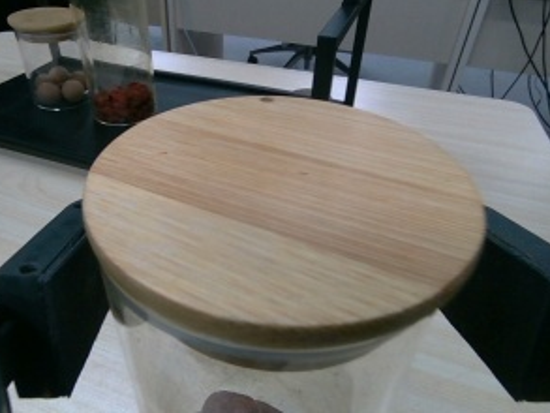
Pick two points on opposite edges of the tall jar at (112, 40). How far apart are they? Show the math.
True size ≈ 5.8 cm
Edges: (83, 45), (148, 36)
Apparent size = √((148 − 83)² + (45 − 36)²) = 66 px
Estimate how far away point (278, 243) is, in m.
0.059
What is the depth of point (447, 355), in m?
0.216
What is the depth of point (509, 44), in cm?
140.0
